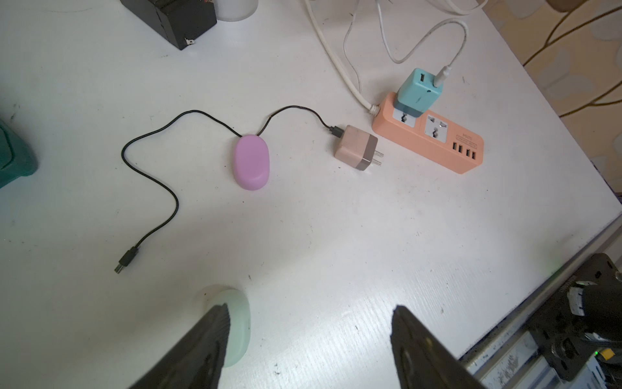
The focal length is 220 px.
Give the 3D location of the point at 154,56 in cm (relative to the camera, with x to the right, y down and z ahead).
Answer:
(-20.1, -16.6, 28.0)

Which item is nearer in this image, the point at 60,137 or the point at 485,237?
the point at 60,137

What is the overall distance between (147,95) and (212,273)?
21.6 cm

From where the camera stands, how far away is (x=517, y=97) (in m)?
0.407

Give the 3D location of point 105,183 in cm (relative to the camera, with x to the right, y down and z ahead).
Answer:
(-21.6, -1.0, 22.9)

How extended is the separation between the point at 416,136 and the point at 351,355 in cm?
26.2

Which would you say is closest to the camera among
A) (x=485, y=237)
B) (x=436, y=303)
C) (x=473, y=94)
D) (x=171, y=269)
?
(x=171, y=269)

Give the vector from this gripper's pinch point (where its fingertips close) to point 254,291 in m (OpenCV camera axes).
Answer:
(-0.059, 0.046, 0.134)

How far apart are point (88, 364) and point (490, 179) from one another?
522mm

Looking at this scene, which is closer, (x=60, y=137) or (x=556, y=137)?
(x=60, y=137)

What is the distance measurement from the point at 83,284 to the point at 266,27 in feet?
1.217

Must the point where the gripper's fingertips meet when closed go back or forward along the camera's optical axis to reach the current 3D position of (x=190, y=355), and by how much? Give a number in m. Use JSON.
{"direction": "back", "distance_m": 0.028}

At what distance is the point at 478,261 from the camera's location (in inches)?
11.56

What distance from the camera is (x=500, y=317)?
0.278 metres

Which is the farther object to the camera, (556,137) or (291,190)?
(556,137)

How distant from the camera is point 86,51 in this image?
0.264 metres

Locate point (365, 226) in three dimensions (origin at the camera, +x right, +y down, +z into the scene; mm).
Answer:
(70, 39, 274)

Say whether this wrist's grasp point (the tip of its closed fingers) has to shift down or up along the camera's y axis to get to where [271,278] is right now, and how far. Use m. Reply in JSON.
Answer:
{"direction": "down", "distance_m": 0.036}

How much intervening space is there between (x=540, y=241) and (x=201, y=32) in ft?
1.863

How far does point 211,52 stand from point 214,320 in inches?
12.94

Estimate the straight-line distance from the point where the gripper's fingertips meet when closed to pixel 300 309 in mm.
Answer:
153

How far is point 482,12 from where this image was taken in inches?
17.99

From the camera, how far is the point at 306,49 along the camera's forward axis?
0.334 metres

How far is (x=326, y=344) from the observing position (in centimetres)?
22.9

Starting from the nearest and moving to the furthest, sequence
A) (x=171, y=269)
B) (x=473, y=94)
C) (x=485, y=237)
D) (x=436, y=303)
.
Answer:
(x=171, y=269) → (x=436, y=303) → (x=485, y=237) → (x=473, y=94)

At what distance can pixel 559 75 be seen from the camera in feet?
1.494

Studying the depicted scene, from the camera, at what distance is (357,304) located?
246 mm
